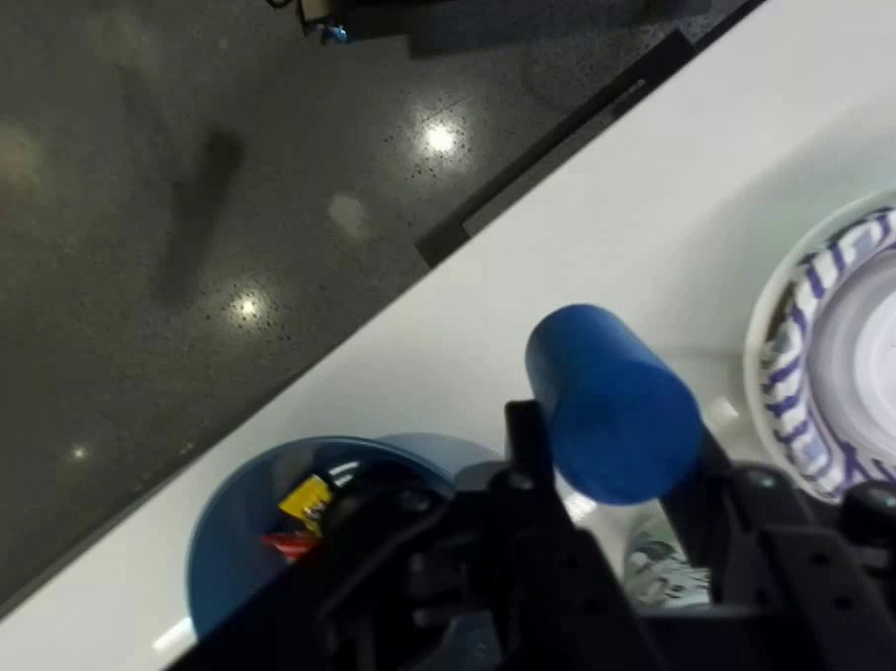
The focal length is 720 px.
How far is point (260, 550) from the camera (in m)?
0.407
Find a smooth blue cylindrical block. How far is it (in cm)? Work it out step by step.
Position in the image: (617, 403)
Edges: (545, 422), (680, 381)
Apparent size = sqrt((680 - 545)^2 + (422 - 381)^2) = 141 px
Real size: about 2.8 cm
Depth = focal length * real size / apparent size = 720 * 2.8 / 141 = 14.3 cm
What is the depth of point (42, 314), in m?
1.433
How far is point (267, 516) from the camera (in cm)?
40.5
